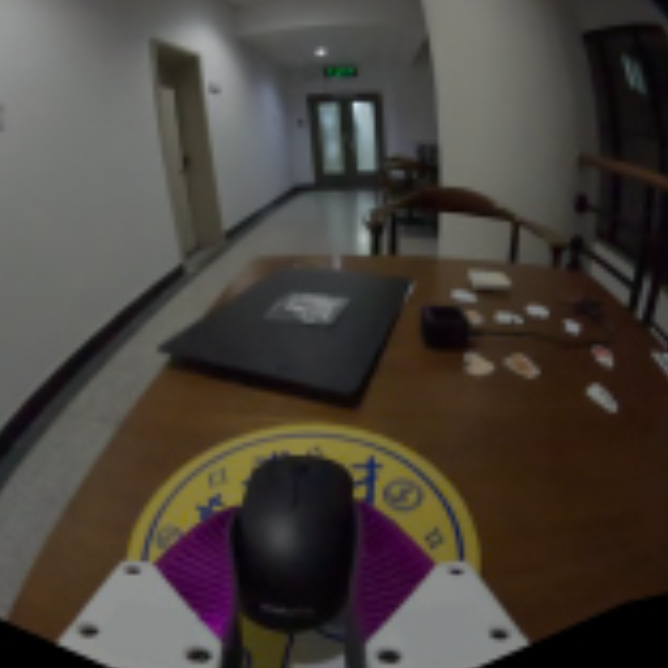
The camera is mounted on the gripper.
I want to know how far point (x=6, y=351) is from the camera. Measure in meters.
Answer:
It's about 1.197 m away.
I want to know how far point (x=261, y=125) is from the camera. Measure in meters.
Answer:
It's about 4.575 m away.
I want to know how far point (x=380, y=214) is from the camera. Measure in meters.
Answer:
It's about 1.056 m away.
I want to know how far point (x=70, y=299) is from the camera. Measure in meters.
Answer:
It's about 1.647 m away.
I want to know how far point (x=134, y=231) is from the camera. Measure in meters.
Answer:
It's about 2.185 m away.
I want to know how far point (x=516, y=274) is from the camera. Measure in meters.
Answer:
It's about 0.621 m away.
